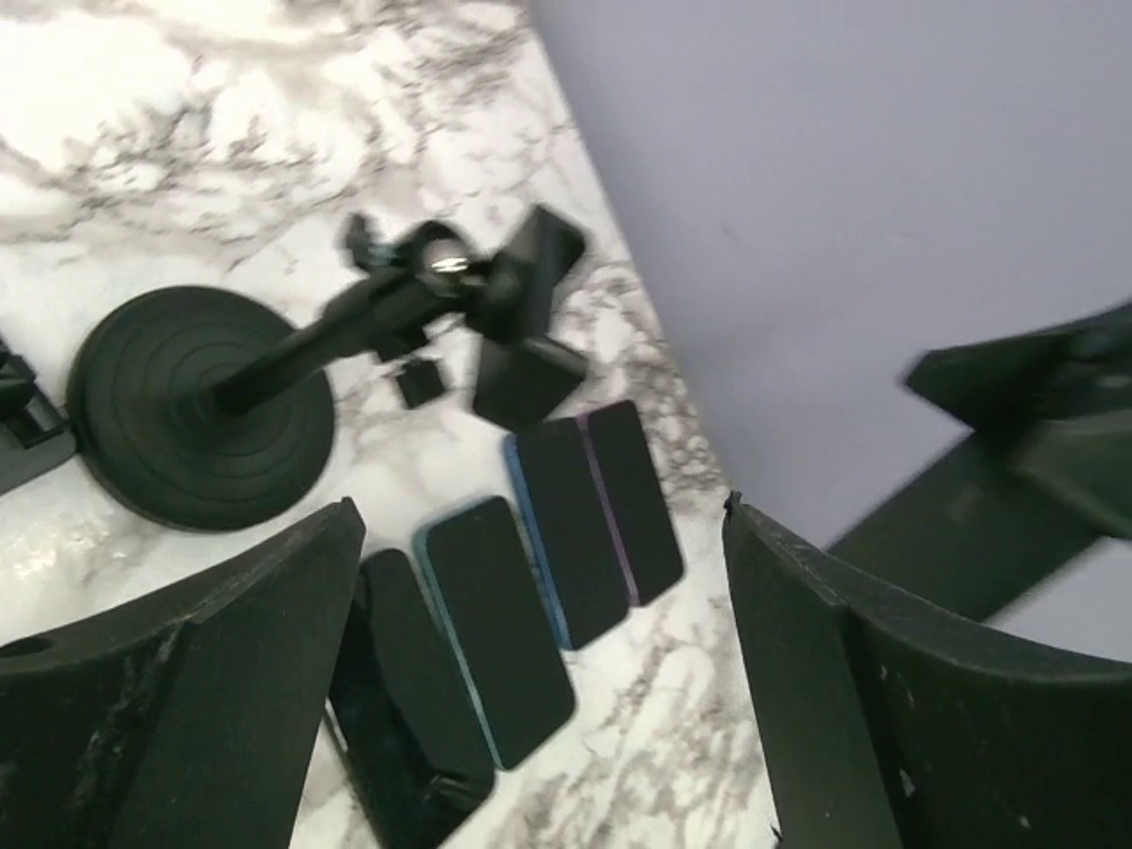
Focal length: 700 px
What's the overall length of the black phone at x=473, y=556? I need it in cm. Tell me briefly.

Best guess, 14.3 cm.

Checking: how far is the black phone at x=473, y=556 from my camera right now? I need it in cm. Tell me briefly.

The camera is 39.5 cm from the black phone at x=473, y=556.

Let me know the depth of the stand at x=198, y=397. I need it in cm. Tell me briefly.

Estimated at 29.6 cm.

